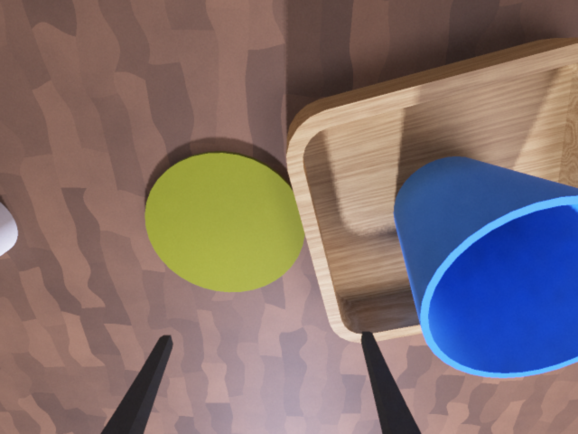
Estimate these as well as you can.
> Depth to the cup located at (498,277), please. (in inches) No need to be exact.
7 inches
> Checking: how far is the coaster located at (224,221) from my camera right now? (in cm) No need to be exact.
20 centimetres
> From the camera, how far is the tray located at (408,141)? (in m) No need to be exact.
0.18 metres
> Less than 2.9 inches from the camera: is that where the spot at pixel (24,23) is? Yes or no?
no
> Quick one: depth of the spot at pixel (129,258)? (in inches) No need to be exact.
9 inches
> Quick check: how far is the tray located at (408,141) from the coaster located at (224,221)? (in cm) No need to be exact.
12 centimetres
